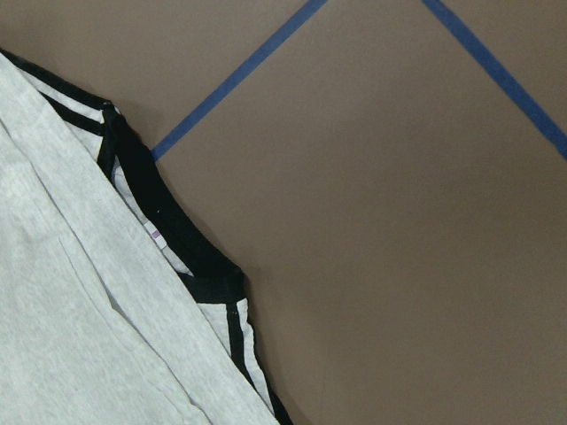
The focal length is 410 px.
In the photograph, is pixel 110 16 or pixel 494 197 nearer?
pixel 494 197

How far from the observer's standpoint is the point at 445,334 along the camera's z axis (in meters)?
0.281

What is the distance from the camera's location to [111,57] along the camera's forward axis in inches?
13.41

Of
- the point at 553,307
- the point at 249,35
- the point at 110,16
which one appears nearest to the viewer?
the point at 553,307

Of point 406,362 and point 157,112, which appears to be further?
point 157,112

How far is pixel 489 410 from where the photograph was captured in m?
0.275

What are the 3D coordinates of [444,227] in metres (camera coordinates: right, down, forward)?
(0.110, 0.011, 0.280)

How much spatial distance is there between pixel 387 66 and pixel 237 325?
0.723ft

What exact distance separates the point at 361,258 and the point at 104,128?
9.22 inches

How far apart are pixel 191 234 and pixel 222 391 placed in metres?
0.126

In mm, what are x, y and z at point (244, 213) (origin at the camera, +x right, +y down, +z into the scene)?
(-31, 2, 315)

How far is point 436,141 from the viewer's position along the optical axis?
28.0 centimetres

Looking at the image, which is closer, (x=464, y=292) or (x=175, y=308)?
(x=464, y=292)

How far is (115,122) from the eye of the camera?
338 millimetres

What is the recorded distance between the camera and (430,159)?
0.282 metres

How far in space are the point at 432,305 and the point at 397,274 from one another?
32 millimetres

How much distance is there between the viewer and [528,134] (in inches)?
10.46

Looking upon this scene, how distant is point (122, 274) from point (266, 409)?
0.522 ft

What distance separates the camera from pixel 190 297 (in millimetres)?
326

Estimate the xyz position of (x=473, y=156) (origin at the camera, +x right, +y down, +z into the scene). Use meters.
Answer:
(0.128, -0.037, 0.275)

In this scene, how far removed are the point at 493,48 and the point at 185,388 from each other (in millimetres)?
337

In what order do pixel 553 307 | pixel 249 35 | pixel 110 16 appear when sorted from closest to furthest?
pixel 553 307 → pixel 249 35 → pixel 110 16

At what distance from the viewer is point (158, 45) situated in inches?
13.01
